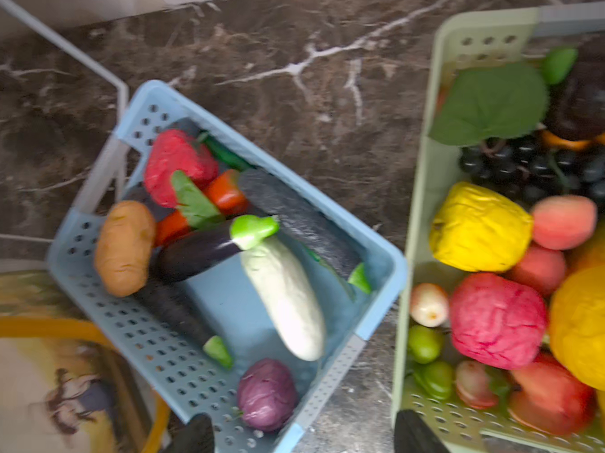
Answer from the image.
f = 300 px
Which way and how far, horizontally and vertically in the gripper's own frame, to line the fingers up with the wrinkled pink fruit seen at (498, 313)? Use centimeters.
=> It's 14.3 centimeters to the right and 4.6 centimeters down in the gripper's frame.
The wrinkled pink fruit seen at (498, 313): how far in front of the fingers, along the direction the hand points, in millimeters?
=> 115 millimeters.
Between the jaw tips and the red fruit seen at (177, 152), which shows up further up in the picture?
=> In the picture, the red fruit seen at (177, 152) appears further up.
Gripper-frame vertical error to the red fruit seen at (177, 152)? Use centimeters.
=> The gripper's vertical error to the red fruit seen at (177, 152), expressed in its own frame, is 3.8 centimeters up.
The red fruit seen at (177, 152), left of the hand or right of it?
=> The red fruit seen at (177, 152)? left.
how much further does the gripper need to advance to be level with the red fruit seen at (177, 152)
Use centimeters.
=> Approximately 25.7 centimeters.
